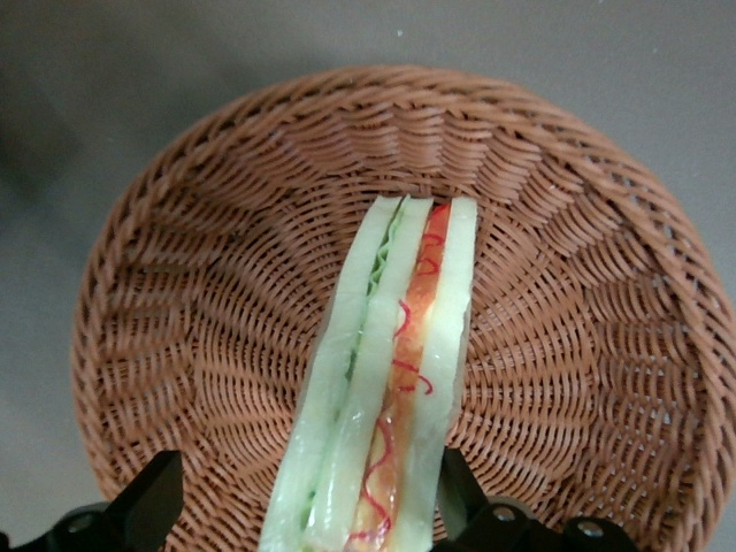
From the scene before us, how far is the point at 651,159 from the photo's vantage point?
0.694ft

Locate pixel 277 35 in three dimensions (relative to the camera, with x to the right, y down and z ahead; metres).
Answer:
(-0.047, -0.124, 0.224)

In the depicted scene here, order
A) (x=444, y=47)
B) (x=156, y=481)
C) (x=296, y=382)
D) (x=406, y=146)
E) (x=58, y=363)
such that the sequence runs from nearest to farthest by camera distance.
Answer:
(x=156, y=481) < (x=406, y=146) < (x=444, y=47) < (x=296, y=382) < (x=58, y=363)

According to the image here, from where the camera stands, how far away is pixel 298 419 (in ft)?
0.478

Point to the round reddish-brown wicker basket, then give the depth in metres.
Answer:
(184, 288), 0.233 metres

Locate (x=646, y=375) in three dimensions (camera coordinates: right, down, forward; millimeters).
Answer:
(122, 41, 196)

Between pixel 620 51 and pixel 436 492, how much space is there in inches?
8.18

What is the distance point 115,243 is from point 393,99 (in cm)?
13.4

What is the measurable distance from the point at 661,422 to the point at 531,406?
0.181 feet

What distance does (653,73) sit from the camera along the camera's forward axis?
0.205 meters

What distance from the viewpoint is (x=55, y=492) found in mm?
299

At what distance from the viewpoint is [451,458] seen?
139 millimetres

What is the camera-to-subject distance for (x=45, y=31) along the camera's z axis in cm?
23.9

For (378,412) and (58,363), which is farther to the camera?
(58,363)

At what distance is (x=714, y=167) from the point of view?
20.9cm

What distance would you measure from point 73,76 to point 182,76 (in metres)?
0.064

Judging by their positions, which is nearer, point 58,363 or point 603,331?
point 603,331

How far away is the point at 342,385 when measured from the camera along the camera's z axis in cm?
14.9
